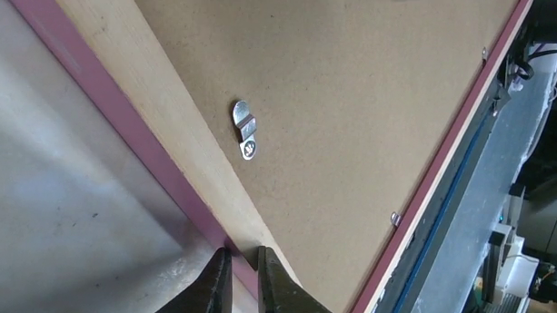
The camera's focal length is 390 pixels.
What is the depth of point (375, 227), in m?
0.27
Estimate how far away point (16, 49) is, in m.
0.09
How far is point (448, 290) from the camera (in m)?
0.61
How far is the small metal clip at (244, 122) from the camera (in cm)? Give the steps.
Actual size ≈ 2.3 cm
Opposite edges: (239, 100), (253, 157)
Size in the image = √((253 - 239)² + (157 - 100)²) = 59 px
Distance = focal length × actual size / size in the image = 390 × 2.3 / 59 = 15.2 cm
